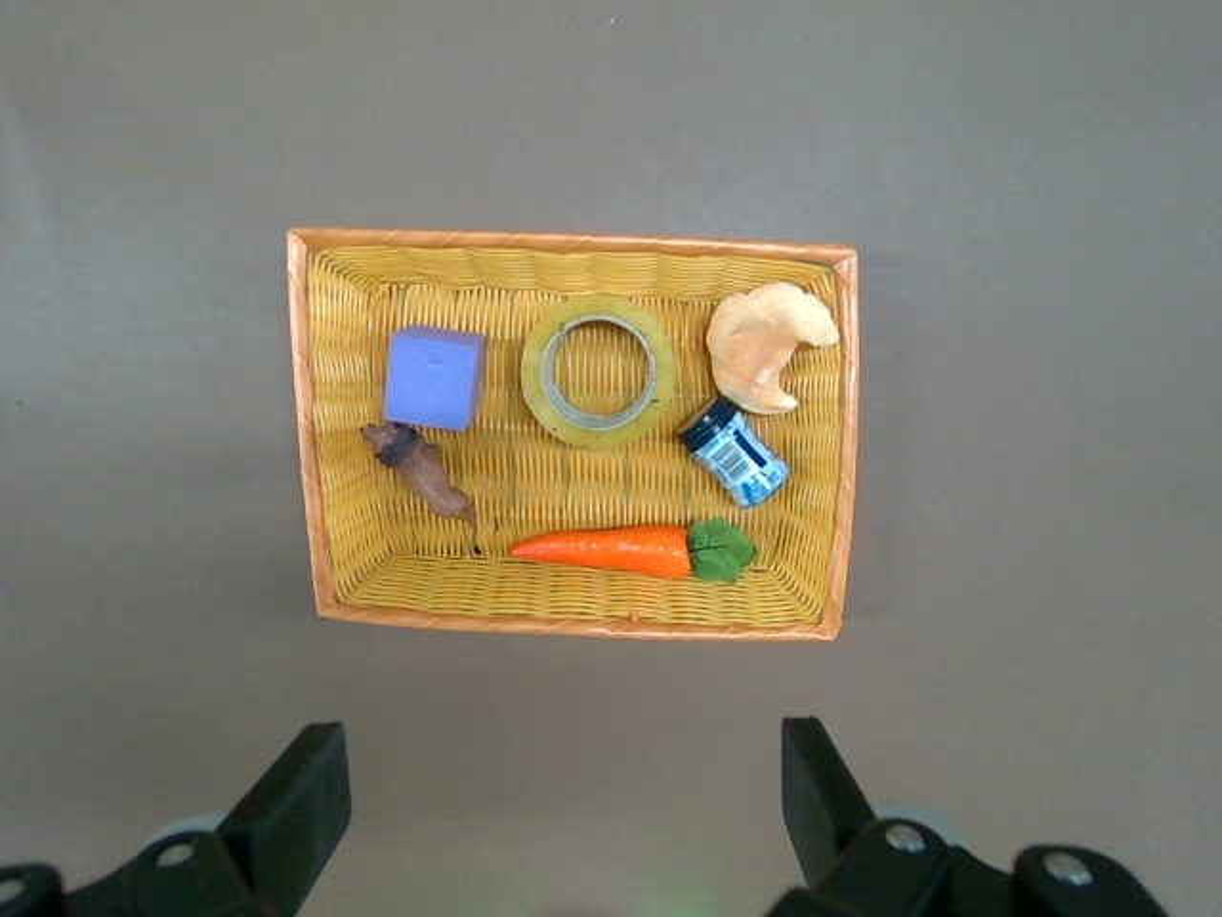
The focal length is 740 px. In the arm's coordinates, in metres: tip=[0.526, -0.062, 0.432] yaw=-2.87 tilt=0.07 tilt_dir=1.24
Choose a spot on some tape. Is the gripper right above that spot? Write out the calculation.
Tape: pixel (596, 430)
Spot straight below the gripper: (617, 450)
Gap right in the picture ≈ -0.015 m
Gap up in the picture ≈ 0.014 m
Picture right, in the arm's axes = (cos(yaw), sin(yaw)) = (cos(-2.87), sin(-2.87)) = (-0.963, -0.268)
Picture up, in the arm's axes = (-sin(yaw), cos(yaw)) = (0.268, -0.963)
Move = gap right × picture right + gap up × picture up = -0.015 × (-0.963, -0.268) + 0.014 × (0.268, -0.963) = (0.018, -0.009) m
New position = tip + move = (0.526, -0.062) + (0.018, -0.009) = (0.544, -0.071) m
Length of the move = √(0.018² + (-0.009)²) = 0.02012 m
Lined up (within 0.02 m)? 0.02012 ≥ 0.02, so no
